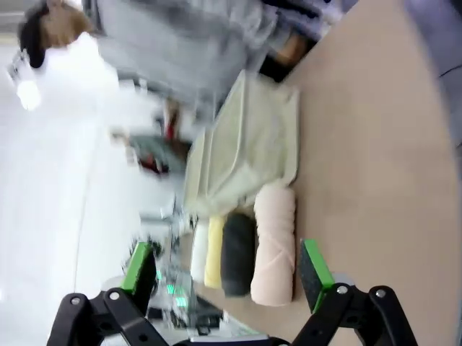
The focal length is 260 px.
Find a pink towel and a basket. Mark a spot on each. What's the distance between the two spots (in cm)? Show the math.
Pink towel: at (274, 249), depth ≈ 44.0 cm
Basket: at (249, 151), depth ≈ 48.1 cm
Difference in the image plane ≈ 17.7 cm
Depth difference = 48.1 - 44.0 = 4.1 cm
Distance = sqrt(difference in the image plane^2 + depth difference^2) = sqrt(17.7^2 + 4.1^2) = 18.2 cm
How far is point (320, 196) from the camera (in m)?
0.433
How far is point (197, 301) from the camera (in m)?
1.969
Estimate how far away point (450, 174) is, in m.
0.210
